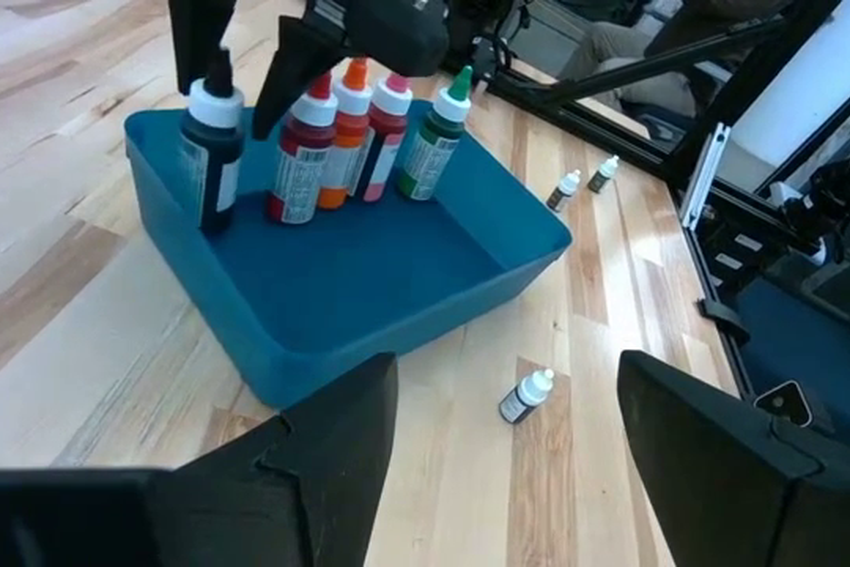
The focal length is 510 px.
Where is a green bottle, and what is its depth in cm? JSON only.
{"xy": [439, 131], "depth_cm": 40.7}
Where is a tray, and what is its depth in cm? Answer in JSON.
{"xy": [342, 289], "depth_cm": 35.4}
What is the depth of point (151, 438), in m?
0.241
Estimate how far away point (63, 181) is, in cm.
31.5
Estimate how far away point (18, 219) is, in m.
0.285
